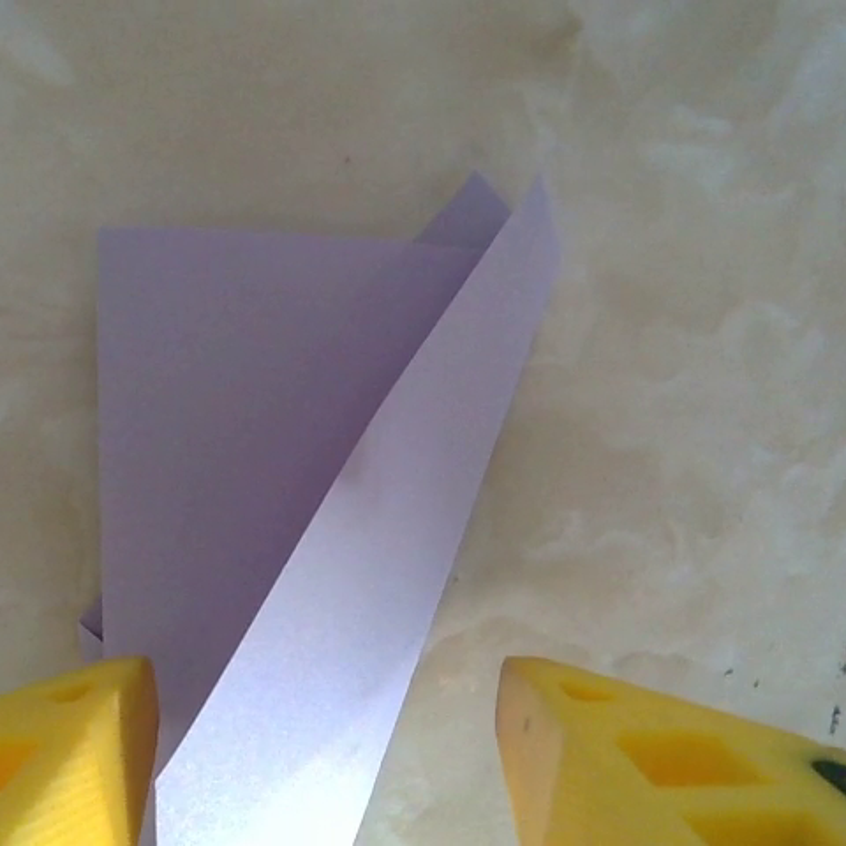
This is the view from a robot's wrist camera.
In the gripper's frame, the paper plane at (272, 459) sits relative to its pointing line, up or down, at 2.1 centimeters up.
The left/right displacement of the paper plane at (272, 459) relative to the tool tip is 0.9 centimeters to the left.
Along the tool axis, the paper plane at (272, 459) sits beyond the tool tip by 2.7 centimeters.
